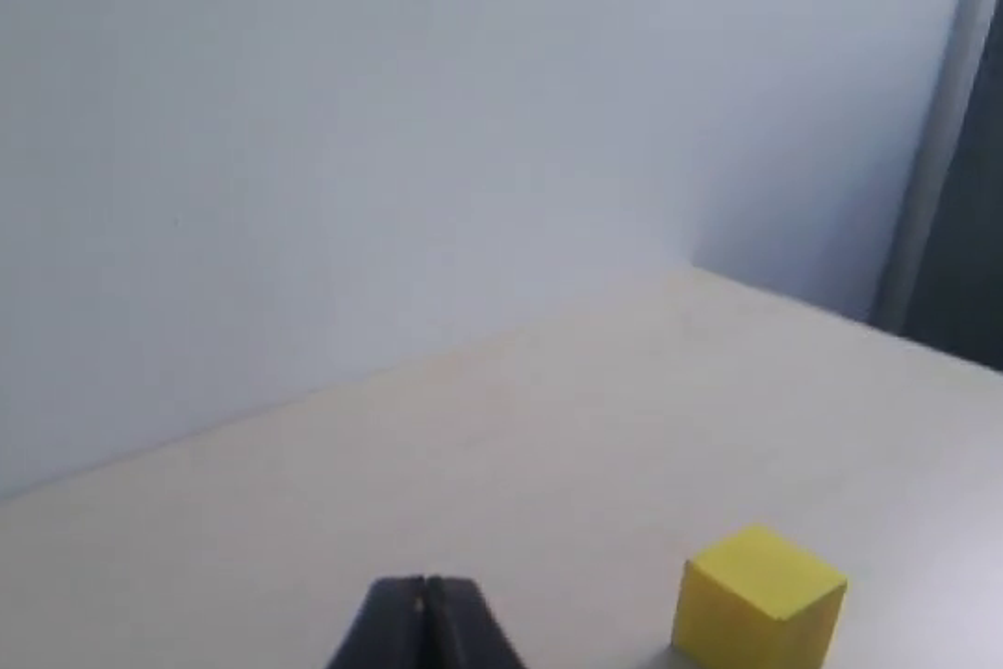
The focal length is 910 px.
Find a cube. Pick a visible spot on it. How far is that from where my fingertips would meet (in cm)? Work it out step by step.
Where the fingertips would meet: at (435, 646), depth ≈ 12.0 cm
Cube: at (757, 601), depth ≈ 46.3 cm
Forward = object depth − fingertip depth = 46.3 − 12.0 = 34.3 cm
Right of the fingertips ≈ 16.7 cm
Down from the fingertips ≈ 6.8 cm
Straight-line distance = √(forward² + right² + down²) = √(34.3² + 16.7² + 6.8²) = 38.8 cm
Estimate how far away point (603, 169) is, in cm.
85.5
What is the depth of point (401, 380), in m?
0.81
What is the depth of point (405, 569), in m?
0.58
